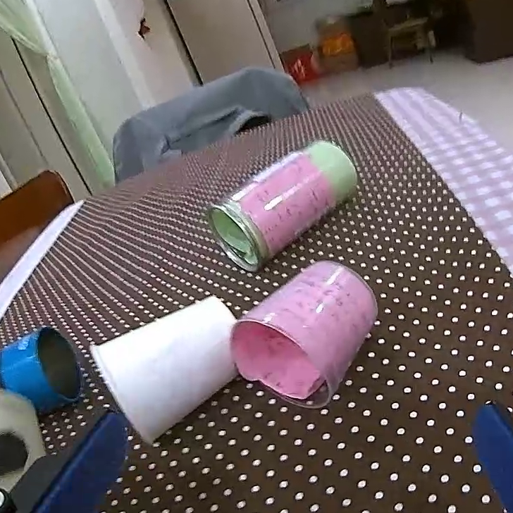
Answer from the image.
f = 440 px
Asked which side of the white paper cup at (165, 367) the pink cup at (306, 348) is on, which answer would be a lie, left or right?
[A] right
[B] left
[B]
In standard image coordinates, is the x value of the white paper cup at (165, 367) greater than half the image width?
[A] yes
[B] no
[B]
